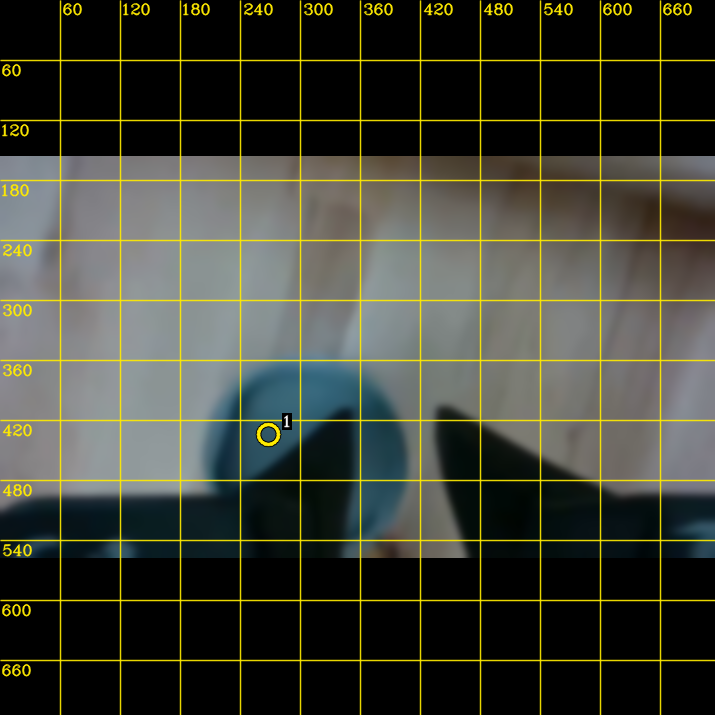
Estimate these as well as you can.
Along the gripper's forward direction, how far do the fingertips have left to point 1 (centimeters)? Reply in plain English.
Moving straight along its axis, the tool tip reaches the level of point 1 after 1.6 centimetres.
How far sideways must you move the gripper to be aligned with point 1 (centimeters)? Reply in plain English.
Taken left-right from the claw, point 1 is located 4.3 centimetres left.
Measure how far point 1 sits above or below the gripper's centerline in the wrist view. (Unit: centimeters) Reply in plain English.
Looking through the wrist camera, the vertical separation between the gripper's forward line and point 1 is 1.4 centimetres down.
